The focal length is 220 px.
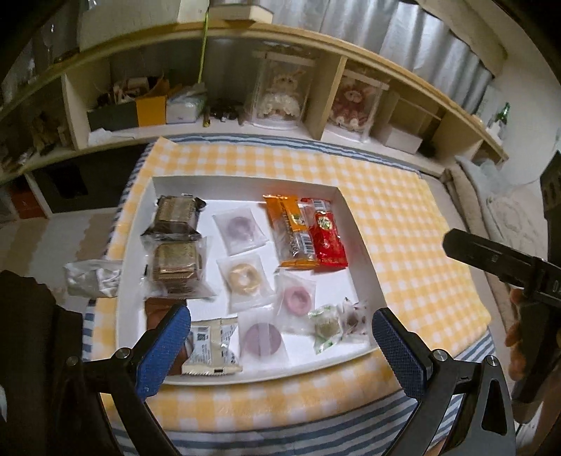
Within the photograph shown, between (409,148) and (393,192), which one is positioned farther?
(409,148)

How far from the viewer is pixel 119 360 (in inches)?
2.18

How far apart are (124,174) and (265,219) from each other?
487 mm

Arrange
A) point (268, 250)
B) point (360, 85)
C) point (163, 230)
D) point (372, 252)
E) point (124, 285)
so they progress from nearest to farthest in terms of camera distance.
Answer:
1. point (124, 285)
2. point (163, 230)
3. point (268, 250)
4. point (372, 252)
5. point (360, 85)

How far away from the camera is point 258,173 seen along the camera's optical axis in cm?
41.1

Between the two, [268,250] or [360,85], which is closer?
[268,250]

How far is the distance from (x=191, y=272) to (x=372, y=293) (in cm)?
25.2

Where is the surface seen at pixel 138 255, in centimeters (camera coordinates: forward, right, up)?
(23.5, -18.5, -1.4)

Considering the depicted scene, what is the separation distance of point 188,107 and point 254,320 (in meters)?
0.535

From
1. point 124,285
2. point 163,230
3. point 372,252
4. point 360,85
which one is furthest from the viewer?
point 360,85

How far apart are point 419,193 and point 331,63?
435mm

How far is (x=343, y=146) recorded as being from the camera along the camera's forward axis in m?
0.549

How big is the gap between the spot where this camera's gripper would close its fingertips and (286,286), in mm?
165

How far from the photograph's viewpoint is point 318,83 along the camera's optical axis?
1.459 feet

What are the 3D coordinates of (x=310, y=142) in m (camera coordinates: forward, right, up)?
(0.513, 0.074, 0.264)

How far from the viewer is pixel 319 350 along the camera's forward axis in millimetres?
255

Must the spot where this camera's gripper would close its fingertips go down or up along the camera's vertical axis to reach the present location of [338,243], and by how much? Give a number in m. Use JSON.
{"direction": "up", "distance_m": 0.036}

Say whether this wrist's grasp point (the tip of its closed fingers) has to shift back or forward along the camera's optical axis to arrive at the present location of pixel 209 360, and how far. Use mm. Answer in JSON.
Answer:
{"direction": "forward", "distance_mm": 78}

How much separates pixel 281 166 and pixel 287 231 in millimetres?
184

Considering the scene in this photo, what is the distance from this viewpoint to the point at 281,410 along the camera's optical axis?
194mm

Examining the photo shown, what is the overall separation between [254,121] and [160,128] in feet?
0.837

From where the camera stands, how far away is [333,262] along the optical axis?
0.324 m

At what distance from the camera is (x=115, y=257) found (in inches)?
8.97

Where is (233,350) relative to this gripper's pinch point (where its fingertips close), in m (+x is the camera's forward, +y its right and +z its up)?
(0.096, -0.056, -0.088)

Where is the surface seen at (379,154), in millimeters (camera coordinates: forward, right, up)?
(588, 304, 283)

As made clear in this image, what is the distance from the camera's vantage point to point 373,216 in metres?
0.432
